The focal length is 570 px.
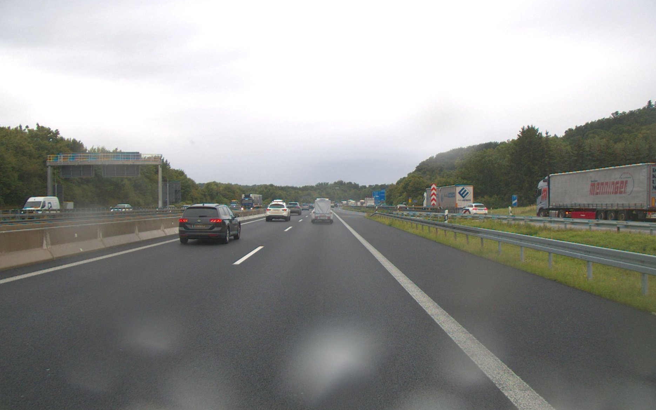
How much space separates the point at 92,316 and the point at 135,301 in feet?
4.15

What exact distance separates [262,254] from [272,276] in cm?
537

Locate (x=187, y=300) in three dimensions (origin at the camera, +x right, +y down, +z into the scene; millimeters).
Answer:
(-2215, 1441, 8979)

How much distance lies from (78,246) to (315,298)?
32.9ft

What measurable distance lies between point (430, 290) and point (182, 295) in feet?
14.2

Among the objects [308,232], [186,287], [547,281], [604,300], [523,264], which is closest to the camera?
[604,300]

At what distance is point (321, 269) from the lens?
529 inches

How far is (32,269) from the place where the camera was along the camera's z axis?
43.2 ft

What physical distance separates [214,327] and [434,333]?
269 centimetres

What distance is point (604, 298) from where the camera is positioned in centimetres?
949

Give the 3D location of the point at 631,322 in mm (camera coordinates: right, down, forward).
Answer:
(4089, 1514, 7625)

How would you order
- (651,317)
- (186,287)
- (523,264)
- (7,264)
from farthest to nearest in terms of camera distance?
(523,264)
(7,264)
(186,287)
(651,317)

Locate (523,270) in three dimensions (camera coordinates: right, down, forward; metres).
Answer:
(4.70, 1.50, 13.60)

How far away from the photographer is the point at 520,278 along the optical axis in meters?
12.1

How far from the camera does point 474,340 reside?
6.50 metres

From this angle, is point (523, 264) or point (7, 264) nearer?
point (7, 264)

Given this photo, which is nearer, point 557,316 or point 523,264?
point 557,316

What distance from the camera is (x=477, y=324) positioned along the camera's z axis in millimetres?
7284

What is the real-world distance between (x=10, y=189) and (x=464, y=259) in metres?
77.9

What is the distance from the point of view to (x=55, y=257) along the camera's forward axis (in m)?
14.9

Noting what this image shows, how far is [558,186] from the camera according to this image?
4996cm

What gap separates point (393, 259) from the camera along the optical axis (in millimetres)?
16126

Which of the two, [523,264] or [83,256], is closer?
[523,264]
